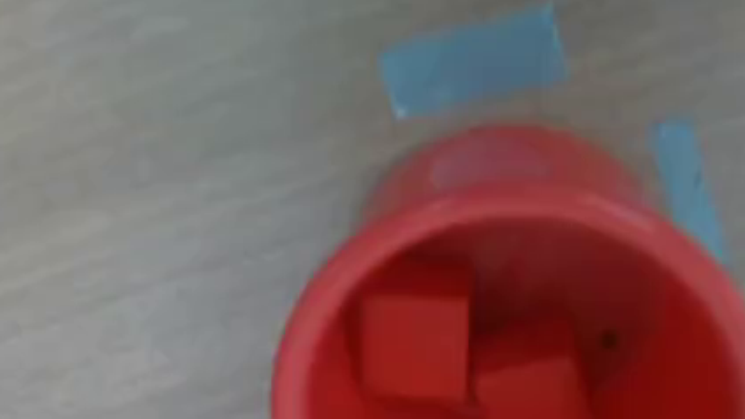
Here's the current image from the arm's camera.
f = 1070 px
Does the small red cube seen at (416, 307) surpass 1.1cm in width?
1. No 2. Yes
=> 2
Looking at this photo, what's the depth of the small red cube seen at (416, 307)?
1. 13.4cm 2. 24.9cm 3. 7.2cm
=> 2
